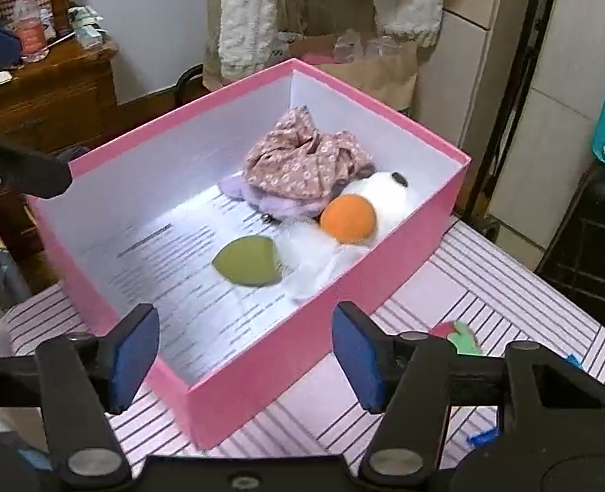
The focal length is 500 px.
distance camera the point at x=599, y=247 about 83.8 cm
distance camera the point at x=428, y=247 about 44.4 cm
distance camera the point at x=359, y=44 about 117.0 cm
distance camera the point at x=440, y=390 about 8.1 cm
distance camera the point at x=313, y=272 about 38.4 cm
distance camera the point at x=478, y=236 about 49.3 cm
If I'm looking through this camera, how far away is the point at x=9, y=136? about 97.4 cm
